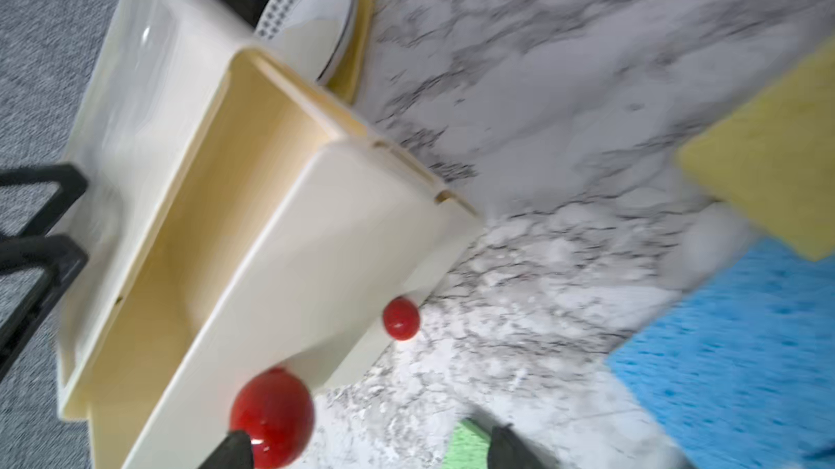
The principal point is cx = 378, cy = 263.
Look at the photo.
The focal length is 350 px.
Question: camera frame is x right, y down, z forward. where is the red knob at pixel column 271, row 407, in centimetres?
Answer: (-3.4, 4.8, 11.8)

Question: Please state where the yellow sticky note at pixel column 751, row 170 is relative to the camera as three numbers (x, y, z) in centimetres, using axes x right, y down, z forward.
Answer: (20.1, -4.1, 18.3)

